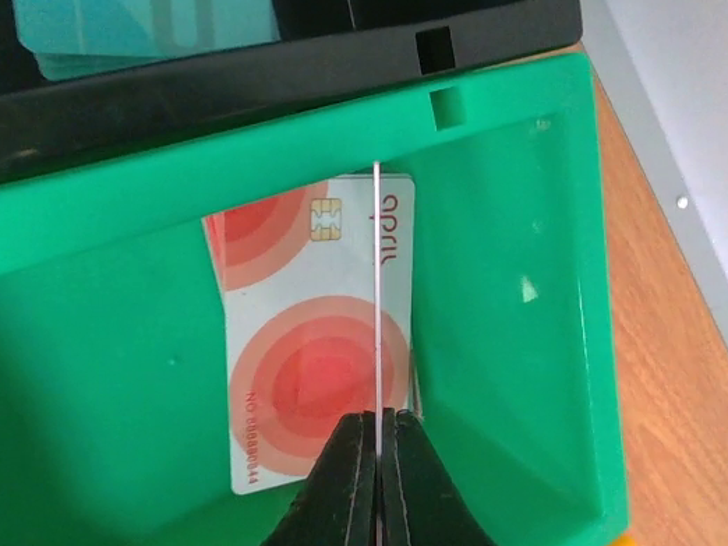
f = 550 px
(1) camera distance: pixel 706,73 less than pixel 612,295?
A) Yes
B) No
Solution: A
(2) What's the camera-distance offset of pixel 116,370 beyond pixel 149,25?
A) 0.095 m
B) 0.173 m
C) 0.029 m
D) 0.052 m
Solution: C
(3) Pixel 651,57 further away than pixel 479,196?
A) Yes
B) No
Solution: A
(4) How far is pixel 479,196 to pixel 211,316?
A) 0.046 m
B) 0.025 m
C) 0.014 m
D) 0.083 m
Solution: D
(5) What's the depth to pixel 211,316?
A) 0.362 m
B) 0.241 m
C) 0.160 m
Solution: C
